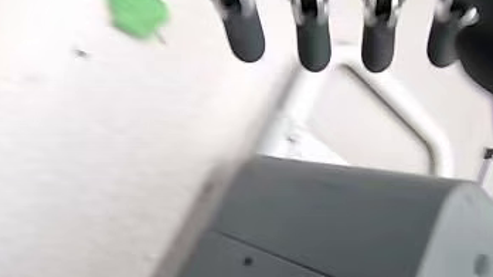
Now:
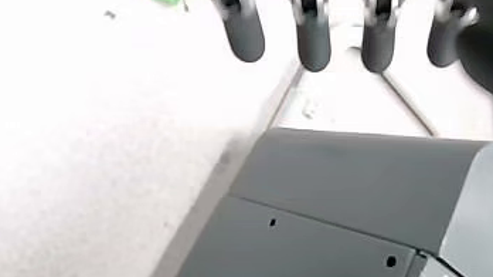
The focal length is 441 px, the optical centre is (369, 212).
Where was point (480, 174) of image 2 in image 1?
[452, 216]
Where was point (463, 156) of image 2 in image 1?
[434, 198]
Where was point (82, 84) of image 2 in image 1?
[52, 123]
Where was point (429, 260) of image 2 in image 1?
out of view
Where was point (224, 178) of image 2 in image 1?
[206, 207]
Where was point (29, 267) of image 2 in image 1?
out of view
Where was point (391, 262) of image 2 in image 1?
out of view
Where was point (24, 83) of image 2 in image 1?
out of view
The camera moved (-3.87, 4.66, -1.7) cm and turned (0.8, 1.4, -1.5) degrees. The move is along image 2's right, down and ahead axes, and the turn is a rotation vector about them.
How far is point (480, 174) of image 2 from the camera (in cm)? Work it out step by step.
In image 1: (452, 216)
Lens distortion: small
Without the rotation = (452, 216) rotated by (-0.8, -1.4, 1.5) degrees = (441, 224)
Disparity in y = 224 - 174 = 50 px
Pixels from centre = 224 - 212 = 12 px
Depth = (focal length * move down - pixels from centre * move ahead) / disparity = (441 * 4.66 - 12 * (-1.7)) / 50 = (2055.06 - (-20.4)) / 50 = 2075.46 / 50 = 41.5 cm
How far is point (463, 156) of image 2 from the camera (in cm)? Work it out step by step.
In image 1: (434, 198)
Lens distortion: small
Without the rotation = (434, 198) rotated by (-0.8, -1.4, 1.5) degrees = (423, 206)
Disparity in y = 206 - 156 = 50 px
Pixels from centre = 206 - 212 = -6 px
Depth = (focal length * move down - pixels from centre * move ahead) / disparity = (441 * 4.66 - (-6) * (-1.7)) / 50 = (2055.06 - 10.2) / 50 = 2044.86 / 50 = 40.9 cm
